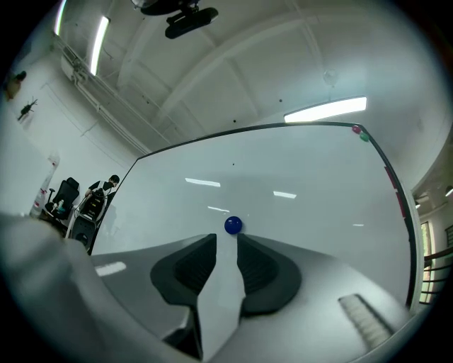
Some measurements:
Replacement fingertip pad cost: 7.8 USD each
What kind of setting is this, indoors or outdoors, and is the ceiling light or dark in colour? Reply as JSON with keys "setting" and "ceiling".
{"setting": "indoors", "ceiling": "light"}
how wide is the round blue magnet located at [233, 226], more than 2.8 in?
no
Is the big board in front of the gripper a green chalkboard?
No, it's a whiteboard.
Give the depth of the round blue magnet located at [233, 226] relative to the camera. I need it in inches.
6.4 in
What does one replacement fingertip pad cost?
One replacement fingertip pad costs 7.8 USD.
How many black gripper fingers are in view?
Two fingers
